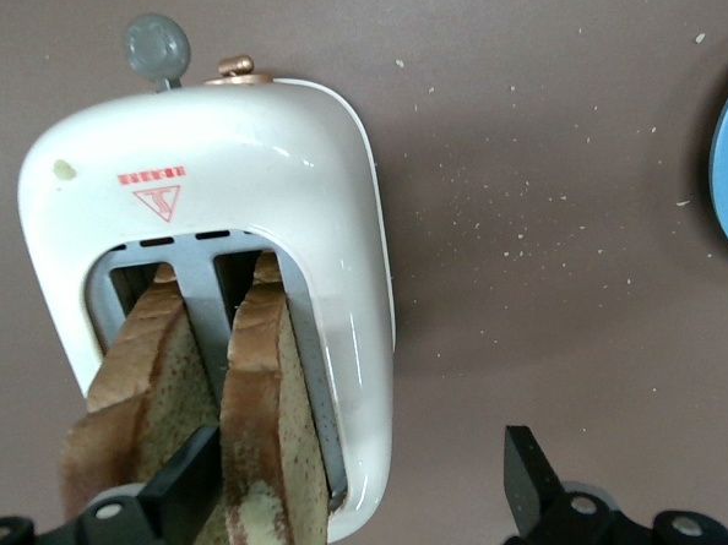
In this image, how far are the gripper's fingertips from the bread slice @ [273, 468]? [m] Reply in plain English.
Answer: Around 0.034m, I'd say.
